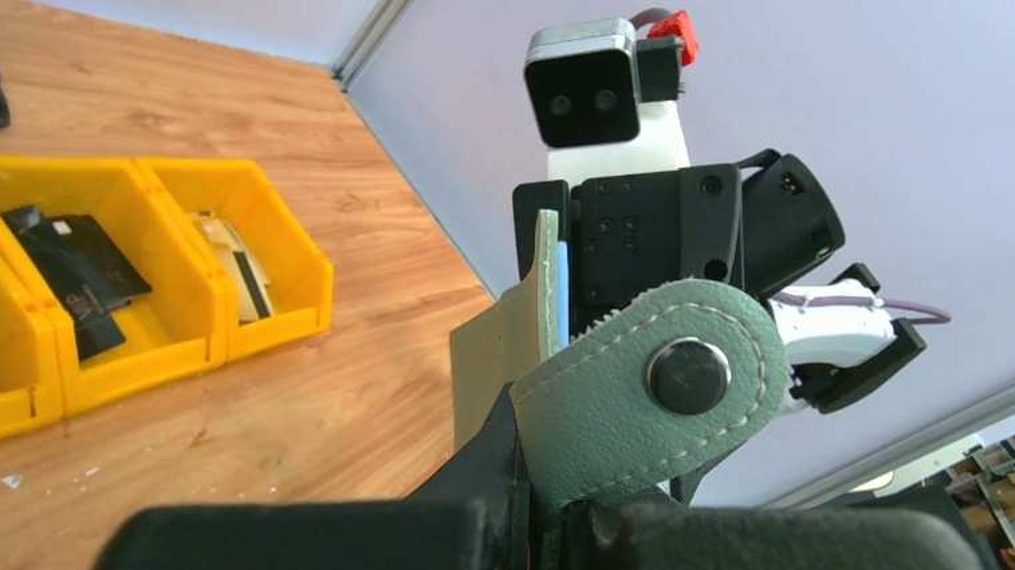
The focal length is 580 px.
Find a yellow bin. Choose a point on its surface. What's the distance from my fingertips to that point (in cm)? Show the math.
Where the fingertips would meet: at (553, 400), depth ~ 14.9 cm
Yellow bin: at (172, 327), depth ~ 48.4 cm
Forward = object depth - fingertip depth = 48.4 - 14.9 = 33.5 cm
Right of the fingertips ~ -32.3 cm
Down from the fingertips ~ -1.8 cm
Straight-line distance = sqrt(forward**2 + right**2 + down**2) = sqrt(33.5**2 + (-32.3)**2 + (-1.8)**2) = 46.6 cm
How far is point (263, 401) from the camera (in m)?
0.523
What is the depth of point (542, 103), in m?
0.225
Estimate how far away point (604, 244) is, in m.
0.215
